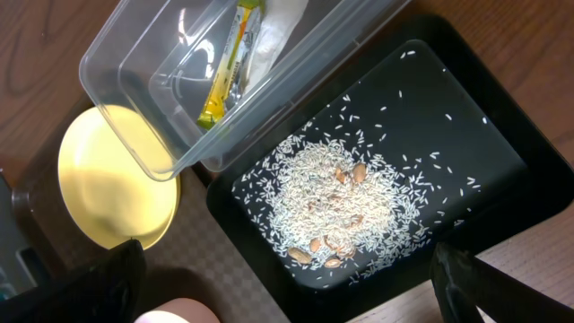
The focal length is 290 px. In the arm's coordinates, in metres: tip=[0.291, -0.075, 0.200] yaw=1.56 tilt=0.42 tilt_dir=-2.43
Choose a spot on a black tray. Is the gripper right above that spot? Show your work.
Black tray: at (517, 165)
Going straight down, the gripper lands at: (344, 172)
Error right in the picture ≈ 0.147 m
Error up in the picture ≈ 0.013 m
Picture right, in the arm's axes = (cos(yaw), sin(yaw)) = (cos(1.56), sin(1.56)) = (0.011, 1.000)
Picture up, in the arm's axes = (-sin(yaw), cos(yaw)) = (-1.000, 0.011)
Move = error right · picture right + error up · picture up = 0.147 · (0.011, 1.000) + 0.013 · (-1.000, 0.011) = (-0.011, 0.147) m
New position = tip + move = (0.291, -0.075) + (-0.011, 0.147) = (0.280, 0.072) m
Distance to move = √((-0.011)² + 0.147²) = 0.147 m
Lined up (within 0.02 m)? 0.147 ≥ 0.02, so no
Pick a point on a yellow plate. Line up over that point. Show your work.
Yellow plate: at (120, 205)
Going straight down, the gripper lands at: (344, 172)
Error right in the picture ≈ -0.287 m
Error up in the picture ≈ -0.058 m
Picture right, in the arm's axes = (cos(yaw), sin(yaw)) = (cos(1.56), sin(1.56)) = (0.011, 1.000)
Picture up, in the arm's axes = (-sin(yaw), cos(yaw)) = (-1.000, 0.011)
Move = error right · picture right + error up · picture up = -0.287 · (0.011, 1.000) + (-0.058) · (-1.000, 0.011) = (0.055, -0.288) m
New position = tip + move = (0.291, -0.075) + (0.055, -0.288) = (0.346, -0.363) m
Distance to move = √(0.055² + (-0.288)²) = 0.293 m
Lined up to begin with (within 0.02 m)? 0.293 ≥ 0.02, so no
